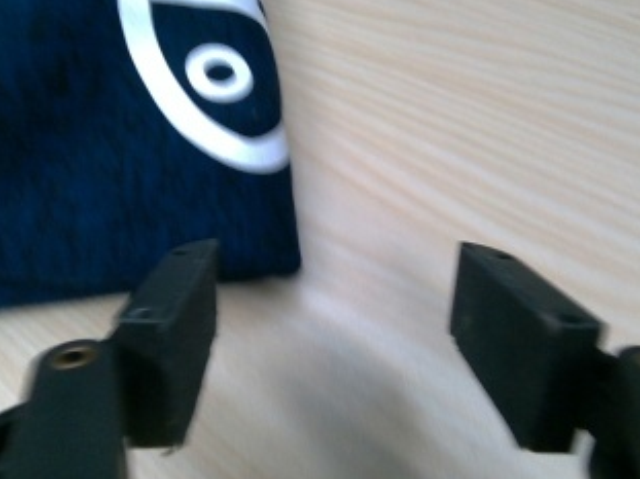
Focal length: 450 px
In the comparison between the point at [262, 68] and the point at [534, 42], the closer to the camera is the point at [262, 68].
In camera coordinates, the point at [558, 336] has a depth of 68mm.
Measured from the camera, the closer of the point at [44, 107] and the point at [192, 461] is the point at [192, 461].
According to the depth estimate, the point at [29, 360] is 127mm from the camera.
